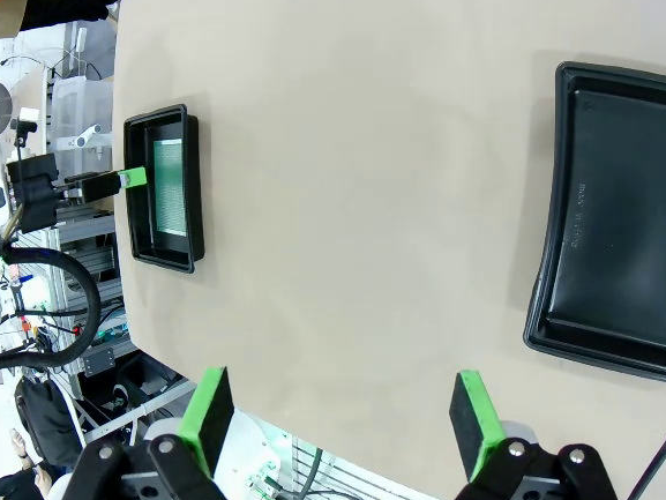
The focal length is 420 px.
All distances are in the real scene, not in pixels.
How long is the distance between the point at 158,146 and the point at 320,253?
276 millimetres

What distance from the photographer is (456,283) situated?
1.022 feet

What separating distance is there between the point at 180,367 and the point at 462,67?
53.0 centimetres

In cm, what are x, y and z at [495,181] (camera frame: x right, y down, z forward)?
(11.7, -5.0, 27.9)

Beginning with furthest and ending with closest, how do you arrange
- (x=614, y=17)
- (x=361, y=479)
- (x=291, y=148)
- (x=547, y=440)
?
(x=361, y=479), (x=291, y=148), (x=547, y=440), (x=614, y=17)

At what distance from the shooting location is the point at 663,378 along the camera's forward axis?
0.202m

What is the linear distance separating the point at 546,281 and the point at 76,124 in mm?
1783

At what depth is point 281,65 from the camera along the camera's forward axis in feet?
1.193

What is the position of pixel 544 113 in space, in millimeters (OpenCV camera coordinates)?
(145, -95, 249)

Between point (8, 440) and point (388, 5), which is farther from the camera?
point (8, 440)

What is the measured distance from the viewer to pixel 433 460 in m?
0.352

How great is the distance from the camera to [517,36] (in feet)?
0.806

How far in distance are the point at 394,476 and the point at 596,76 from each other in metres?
0.400

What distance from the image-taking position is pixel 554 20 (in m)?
0.227

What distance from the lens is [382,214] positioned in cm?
33.6

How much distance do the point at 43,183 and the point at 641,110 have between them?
1.852 ft

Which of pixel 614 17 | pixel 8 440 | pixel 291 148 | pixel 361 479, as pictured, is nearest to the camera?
pixel 614 17

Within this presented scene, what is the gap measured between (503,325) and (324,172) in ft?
0.648

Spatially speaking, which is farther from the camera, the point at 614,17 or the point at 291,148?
the point at 291,148

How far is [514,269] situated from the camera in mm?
283

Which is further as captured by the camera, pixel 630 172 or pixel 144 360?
pixel 144 360

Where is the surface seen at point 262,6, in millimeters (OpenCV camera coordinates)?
(-71, -245, 361)

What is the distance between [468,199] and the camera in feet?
0.964
